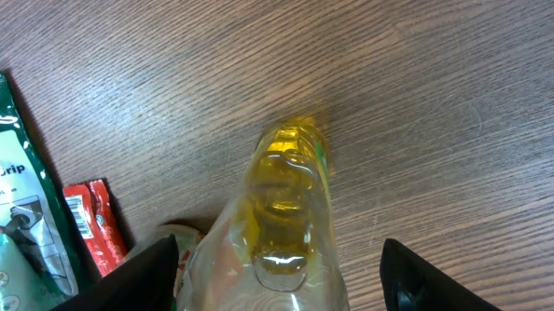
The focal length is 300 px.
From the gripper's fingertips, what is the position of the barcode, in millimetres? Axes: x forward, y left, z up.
(120, 147, -7)

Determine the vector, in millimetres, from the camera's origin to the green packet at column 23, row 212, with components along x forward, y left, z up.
(214, 182, -50)

